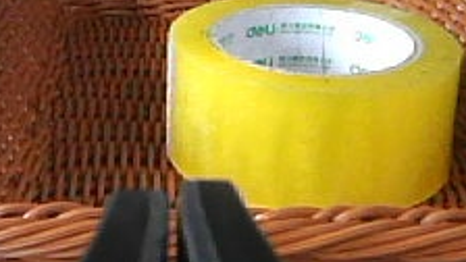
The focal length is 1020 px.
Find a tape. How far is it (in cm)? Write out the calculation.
Pixel: (306, 98)
Edge pixels: (167, 100), (454, 100)
Size in pixels = 454 − 167 = 287 px
True size ≈ 10.5 cm
Distance = focal length × true size ÷ size in pixels = 1020 × 10.5 ÷ 287 = 37.3 cm
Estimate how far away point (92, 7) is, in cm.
56.1
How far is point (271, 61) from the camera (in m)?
0.427
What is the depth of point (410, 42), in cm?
39.3
